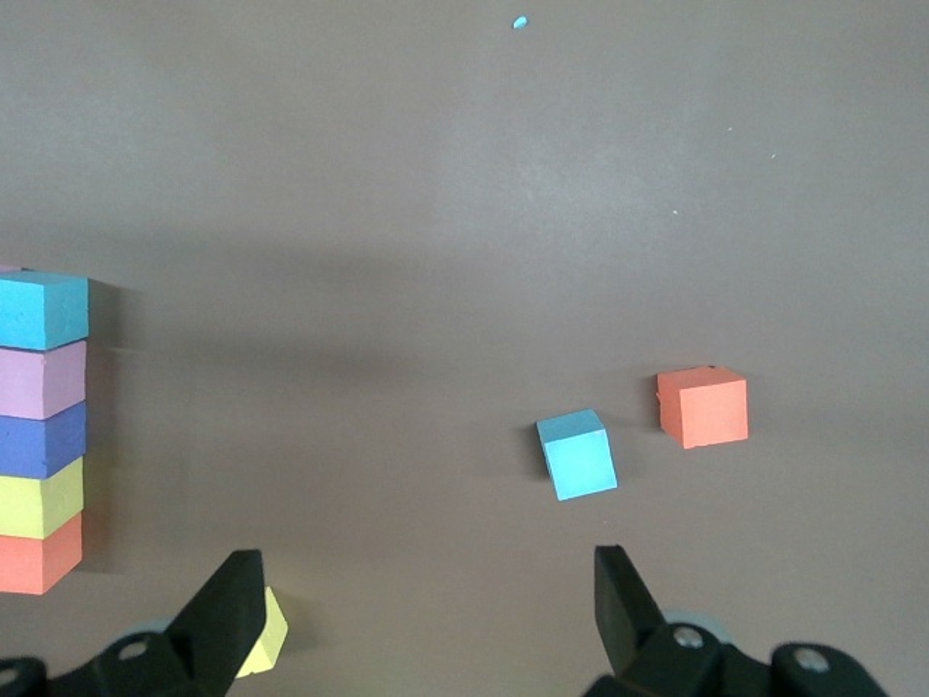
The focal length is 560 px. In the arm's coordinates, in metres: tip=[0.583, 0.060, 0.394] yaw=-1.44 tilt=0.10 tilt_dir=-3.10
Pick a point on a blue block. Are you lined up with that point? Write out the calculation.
Blue block: pixel (575, 443)
Going straight down, the gripper lands at: (456, 323)
Offset right in the picture ~ 0.110 m
Offset up in the picture ~ -0.103 m
Picture right, in the arm's axes = (cos(yaw), sin(yaw)) = (cos(-1.44), sin(-1.44)) = (0.130, -0.991)
Picture up, in the arm's axes = (-sin(yaw), cos(yaw)) = (0.991, 0.130)
Move = offset right * picture right + offset up * picture up = 0.110 * (0.130, -0.991) + (-0.103) * (0.991, 0.130) = (-0.088, -0.122) m
Target = tip + move = (0.583, 0.060) + (-0.088, -0.122) = (0.495, -0.062) m
Length of the move = sqrt((-0.088)**2 + (-0.122)**2) = 0.150 m
Lined up (within 0.02 m)? 0.150 >= 0.02, so no
